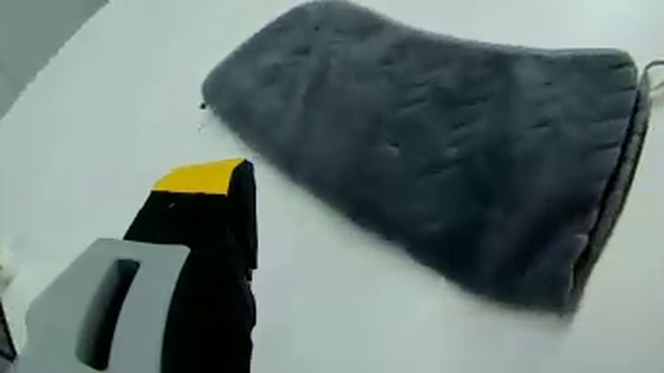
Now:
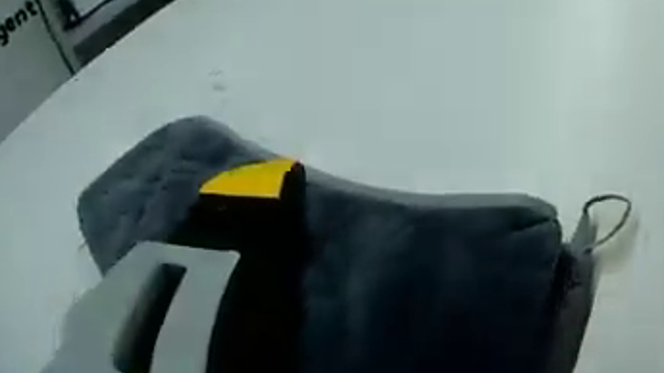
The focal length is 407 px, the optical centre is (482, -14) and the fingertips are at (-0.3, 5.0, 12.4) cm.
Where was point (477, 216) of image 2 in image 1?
[586, 60]
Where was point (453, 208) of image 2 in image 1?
[567, 56]
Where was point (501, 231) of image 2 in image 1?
[605, 69]
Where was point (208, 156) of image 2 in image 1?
[359, 30]
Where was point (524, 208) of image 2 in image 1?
[615, 55]
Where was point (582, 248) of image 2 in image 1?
[644, 89]
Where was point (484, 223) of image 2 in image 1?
[593, 65]
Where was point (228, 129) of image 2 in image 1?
[364, 7]
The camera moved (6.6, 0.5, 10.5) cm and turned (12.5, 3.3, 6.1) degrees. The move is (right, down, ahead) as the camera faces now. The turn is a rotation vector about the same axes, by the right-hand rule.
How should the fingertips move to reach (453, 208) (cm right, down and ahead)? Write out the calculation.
Match in image 1: (567, 56)
Lens distortion: too large to triangulate
Depth ≈ 14.8 cm
Right of the camera ≈ -1.2 cm
Down from the camera ≈ 9.1 cm
From the fingertips = (right, down, depth) − fingertips = (-1.2, 9.1, 14.8) − (-0.3, 5.0, 12.4) = (-0.9, 4.1, 2.4) cm
Between the fingers? no
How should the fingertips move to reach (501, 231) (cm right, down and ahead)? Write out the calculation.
Match in image 1: (605, 69)
Lens distortion: too large to triangulate
Depth ≈ 13.2 cm
Right of the camera ≈ 0.7 cm
Down from the camera ≈ 9.2 cm
From the fingertips = (right, down, depth) − fingertips = (0.7, 9.2, 13.2) − (-0.3, 5.0, 12.4) = (1.0, 4.2, 0.8) cm
Between the fingers? no
